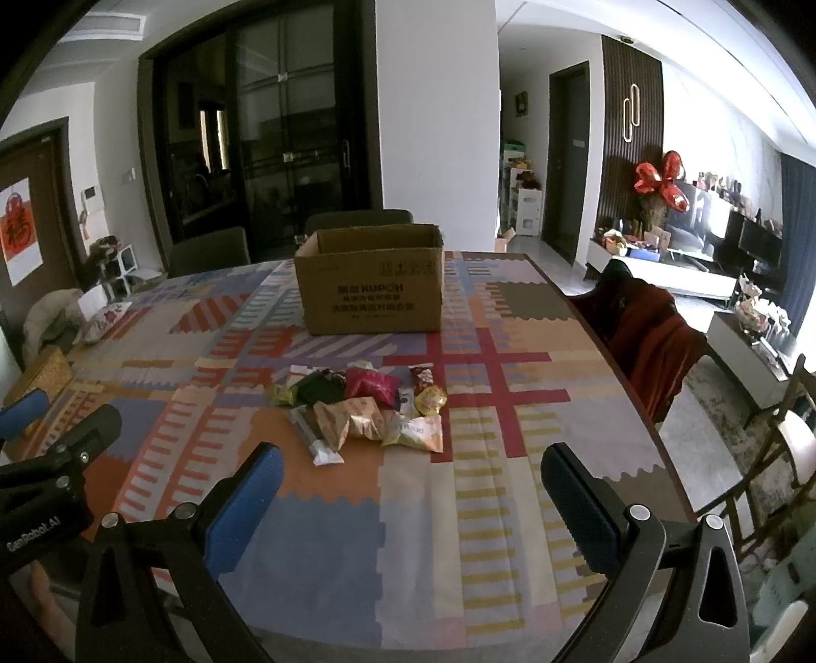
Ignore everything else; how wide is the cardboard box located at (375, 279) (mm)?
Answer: 230
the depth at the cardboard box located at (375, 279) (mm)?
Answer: 473
